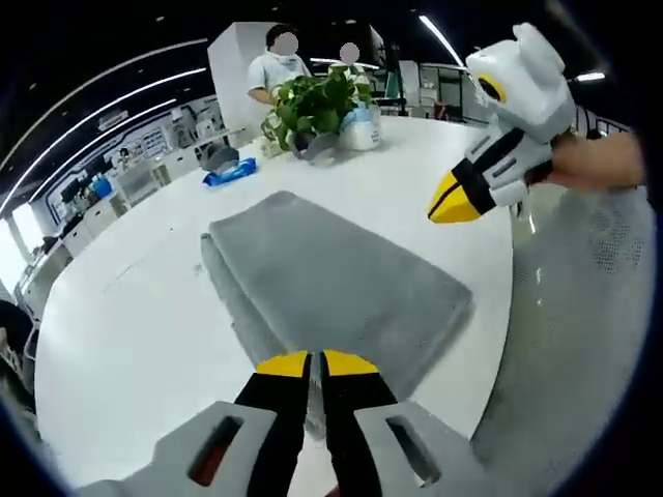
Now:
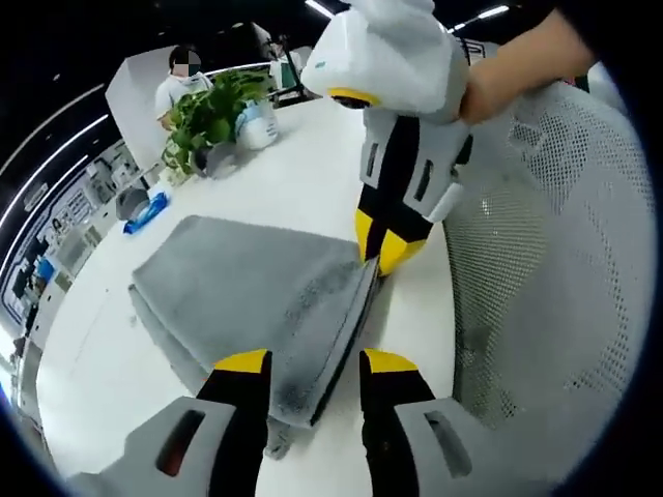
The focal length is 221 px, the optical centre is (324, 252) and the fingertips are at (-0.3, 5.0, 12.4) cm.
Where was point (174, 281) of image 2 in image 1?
[258, 247]
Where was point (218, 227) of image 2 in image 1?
[314, 212]
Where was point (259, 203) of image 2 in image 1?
[357, 203]
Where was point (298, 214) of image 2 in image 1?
[393, 227]
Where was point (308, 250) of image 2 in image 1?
[404, 267]
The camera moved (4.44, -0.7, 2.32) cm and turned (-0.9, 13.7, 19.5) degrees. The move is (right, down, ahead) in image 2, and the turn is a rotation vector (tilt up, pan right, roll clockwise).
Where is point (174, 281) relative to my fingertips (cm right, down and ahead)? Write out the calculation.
Same point in image 1: (258, 247)
Lens distortion: too large to triangulate
Estimated depth ≈ 22.6 cm
Right of the camera ≈ -18.7 cm
Down from the camera ≈ 3.6 cm
From the fingertips = (right, down, depth) − fingertips = (-18.7, 3.6, 22.6) − (-0.3, 5.0, 12.4) = (-18.4, -1.4, 10.2) cm
Between the fingers? no
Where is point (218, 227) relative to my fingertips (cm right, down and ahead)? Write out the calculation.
Same point in image 1: (314, 212)
Lens distortion: too large to triangulate
Estimated depth ≈ 28.6 cm
Right of the camera ≈ -15.2 cm
Down from the camera ≈ -3.5 cm
From the fingertips = (right, down, depth) − fingertips = (-15.2, -3.5, 28.6) − (-0.3, 5.0, 12.4) = (-14.9, -8.5, 16.2) cm
Between the fingers? no
